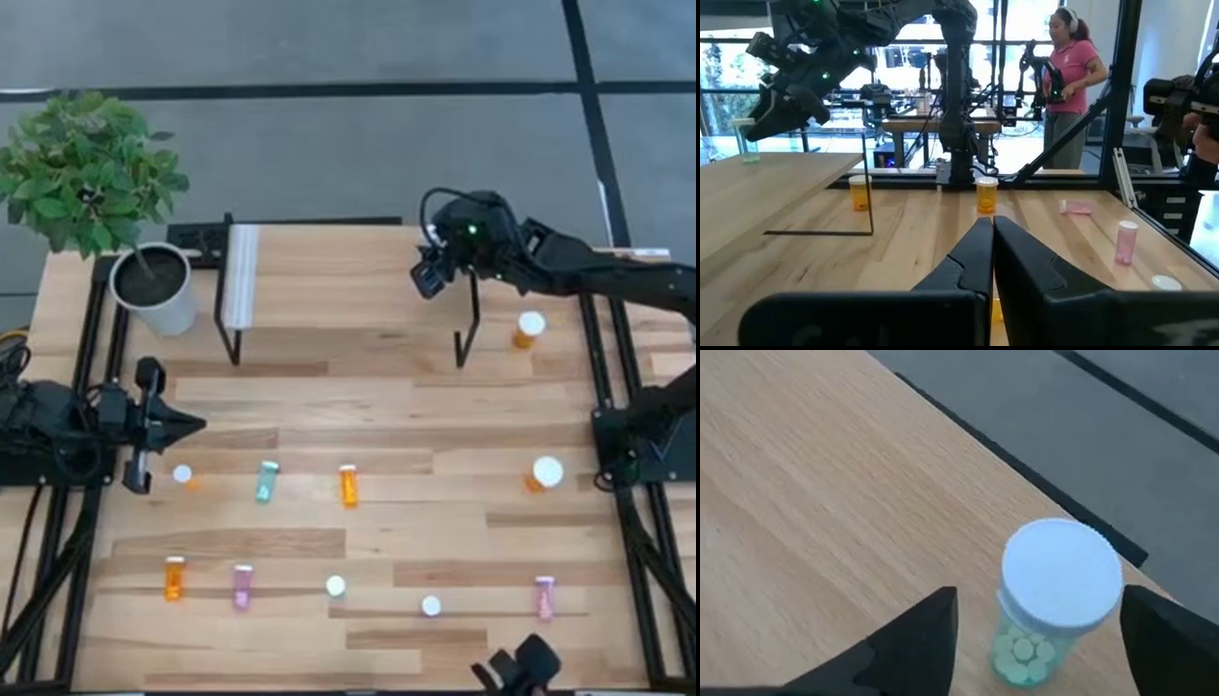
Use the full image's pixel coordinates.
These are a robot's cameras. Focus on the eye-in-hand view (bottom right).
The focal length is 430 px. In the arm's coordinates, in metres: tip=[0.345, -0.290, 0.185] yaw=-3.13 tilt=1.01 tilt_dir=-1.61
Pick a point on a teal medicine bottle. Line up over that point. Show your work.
Teal medicine bottle: at (1056, 602)
Where the gripper would land: (1043, 604)
Error right in the image ≈ 0.000 m
Error up in the image ≈ -0.009 m
Image right, in the arm's axes = (cos(yaw), sin(yaw)) = (cos(-3.13), sin(-3.13)) = (-1.000, -0.012)
Image up, in the arm's axes = (-sin(yaw), cos(yaw)) = (0.012, -1.000)
Move = error right · image right + error up · image up = 0.000 · (-1.000, -0.012) + (-0.009) · (0.012, -1.000) = (0.000, 0.009) m
New position = tip + move = (0.345, -0.290) + (0.000, 0.009) = (0.345, -0.281) m
Distance to move = √(0.000² + 0.009²) = 0.009 m
Lined up before moving (within 0.02 m)? 0.009 < 0.02, so yes
